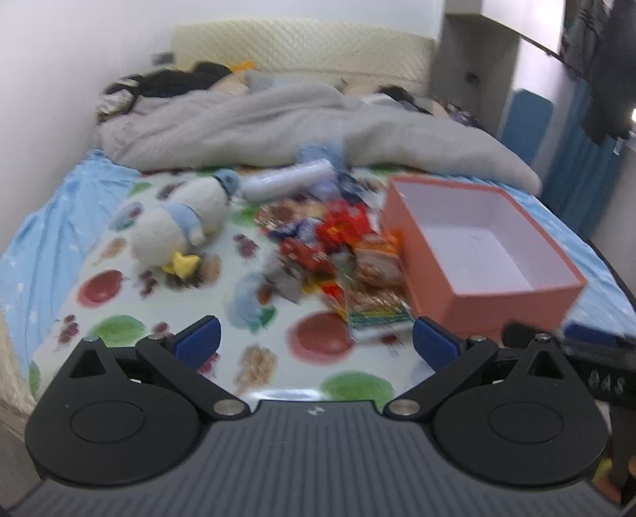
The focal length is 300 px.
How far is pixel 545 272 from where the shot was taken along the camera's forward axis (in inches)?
18.35

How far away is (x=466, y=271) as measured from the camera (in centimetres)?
55.1

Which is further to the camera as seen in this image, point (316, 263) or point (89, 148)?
point (89, 148)

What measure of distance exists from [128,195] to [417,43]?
2043 mm

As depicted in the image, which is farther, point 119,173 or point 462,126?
point 462,126

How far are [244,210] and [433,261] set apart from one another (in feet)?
1.433

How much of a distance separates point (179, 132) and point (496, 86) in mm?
2050

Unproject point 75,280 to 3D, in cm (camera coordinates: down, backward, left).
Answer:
(6.2, -43.8, 47.5)

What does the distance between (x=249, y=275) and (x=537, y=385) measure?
1.586 ft

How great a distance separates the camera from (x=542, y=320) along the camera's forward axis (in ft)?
1.275

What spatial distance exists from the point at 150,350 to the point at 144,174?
0.885 metres

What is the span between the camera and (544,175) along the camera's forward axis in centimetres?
196.2

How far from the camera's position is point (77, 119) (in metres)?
1.210

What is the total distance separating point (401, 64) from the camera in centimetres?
175.8

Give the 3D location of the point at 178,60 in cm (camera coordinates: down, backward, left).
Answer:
(-130.3, -158.7, 96.3)

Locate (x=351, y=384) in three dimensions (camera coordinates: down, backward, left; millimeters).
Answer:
(172, -352, -43)

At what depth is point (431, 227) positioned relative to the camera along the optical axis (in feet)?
2.177

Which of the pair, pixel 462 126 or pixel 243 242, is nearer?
pixel 243 242

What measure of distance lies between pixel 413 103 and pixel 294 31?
92.5 cm

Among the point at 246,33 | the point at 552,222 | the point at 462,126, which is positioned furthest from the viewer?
the point at 246,33

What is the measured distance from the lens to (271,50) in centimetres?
164.4

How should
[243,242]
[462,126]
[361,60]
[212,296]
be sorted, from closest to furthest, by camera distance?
[212,296] < [243,242] < [462,126] < [361,60]

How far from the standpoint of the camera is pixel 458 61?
5.696 ft
